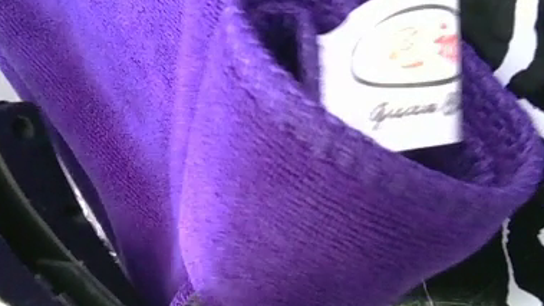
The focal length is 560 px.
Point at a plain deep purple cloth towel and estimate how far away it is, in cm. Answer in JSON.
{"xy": [155, 12], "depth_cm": 14.4}
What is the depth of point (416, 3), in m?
0.09
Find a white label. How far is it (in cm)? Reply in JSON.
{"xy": [392, 58], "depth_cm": 8.9}
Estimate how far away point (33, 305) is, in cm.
15.7
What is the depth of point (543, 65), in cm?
8.8
